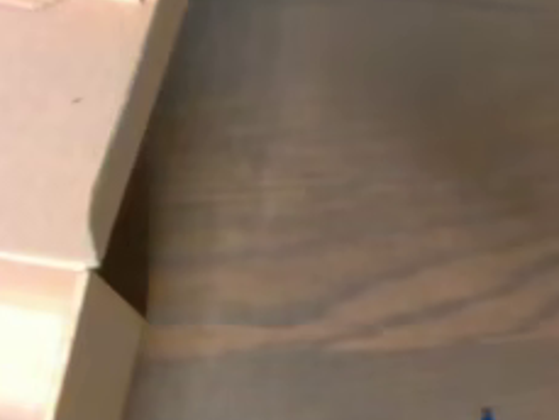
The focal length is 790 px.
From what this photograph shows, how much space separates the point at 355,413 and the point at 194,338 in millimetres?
86

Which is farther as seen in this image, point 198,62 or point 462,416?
point 198,62

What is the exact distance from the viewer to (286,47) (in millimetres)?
442

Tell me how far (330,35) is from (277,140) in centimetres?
6.7

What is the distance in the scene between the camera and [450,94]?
430 mm

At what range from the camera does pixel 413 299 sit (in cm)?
39.6

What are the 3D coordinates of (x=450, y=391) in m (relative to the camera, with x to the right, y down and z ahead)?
(0.084, 0.090, 0.381)

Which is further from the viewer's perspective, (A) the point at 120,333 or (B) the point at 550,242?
(B) the point at 550,242

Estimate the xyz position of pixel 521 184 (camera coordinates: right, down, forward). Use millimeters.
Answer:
(129, -15, 413)

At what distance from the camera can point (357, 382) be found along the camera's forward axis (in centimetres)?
38.5

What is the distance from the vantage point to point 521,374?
382mm

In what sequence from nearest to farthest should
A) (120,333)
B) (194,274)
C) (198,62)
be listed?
(120,333) < (194,274) < (198,62)

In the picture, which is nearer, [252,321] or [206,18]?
[252,321]

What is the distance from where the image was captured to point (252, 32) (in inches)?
17.51

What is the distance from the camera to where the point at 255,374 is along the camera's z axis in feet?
1.27

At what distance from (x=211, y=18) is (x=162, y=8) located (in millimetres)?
94

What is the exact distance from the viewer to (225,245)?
41.0cm

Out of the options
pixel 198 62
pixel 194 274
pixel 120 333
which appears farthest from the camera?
pixel 198 62

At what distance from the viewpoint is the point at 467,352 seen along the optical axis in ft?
1.27

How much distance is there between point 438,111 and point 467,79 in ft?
0.08

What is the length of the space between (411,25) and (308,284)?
6.15 inches

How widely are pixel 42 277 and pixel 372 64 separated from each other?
8.05 inches

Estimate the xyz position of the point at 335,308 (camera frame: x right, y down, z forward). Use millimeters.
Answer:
(28, 49, 397)
